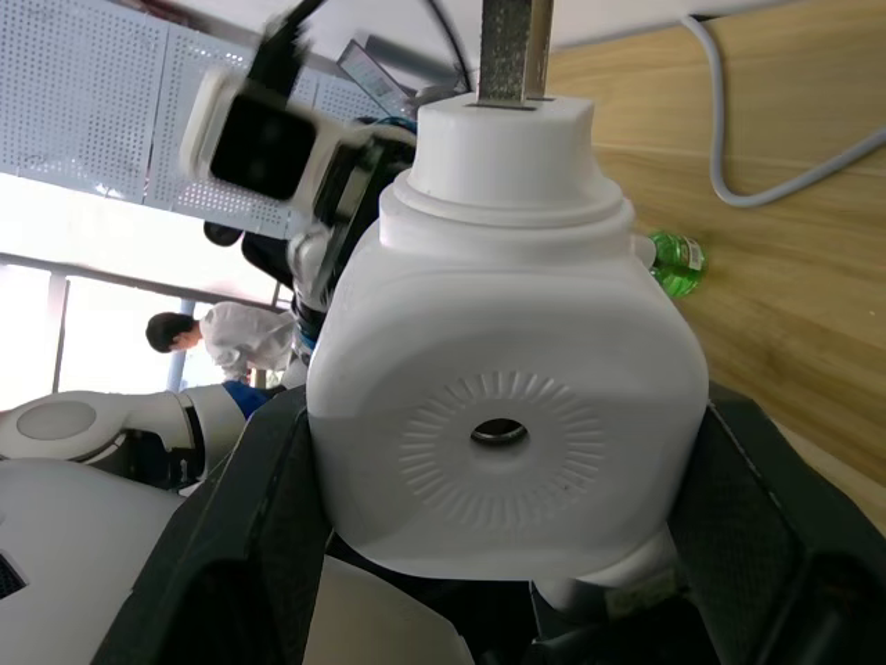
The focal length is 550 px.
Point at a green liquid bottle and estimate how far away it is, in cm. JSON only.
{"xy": [679, 269], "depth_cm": 37.5}
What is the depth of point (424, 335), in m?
0.069
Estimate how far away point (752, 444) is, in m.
0.070
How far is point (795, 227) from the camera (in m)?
0.325
